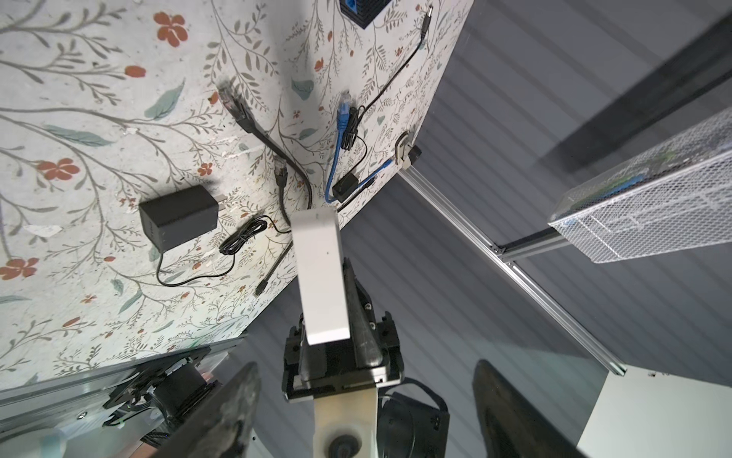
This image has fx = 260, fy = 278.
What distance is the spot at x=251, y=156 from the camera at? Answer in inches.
Maybe 10.2 inches.

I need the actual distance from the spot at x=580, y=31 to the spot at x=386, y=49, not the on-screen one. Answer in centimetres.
roughly 31.4 centimetres

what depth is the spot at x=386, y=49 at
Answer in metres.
Maybe 0.316 metres.

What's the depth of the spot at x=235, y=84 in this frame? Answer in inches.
It's about 7.5 inches away.

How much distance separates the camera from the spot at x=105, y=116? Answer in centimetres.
Its depth is about 14.3 centimetres.

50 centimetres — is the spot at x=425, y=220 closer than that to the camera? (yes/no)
no

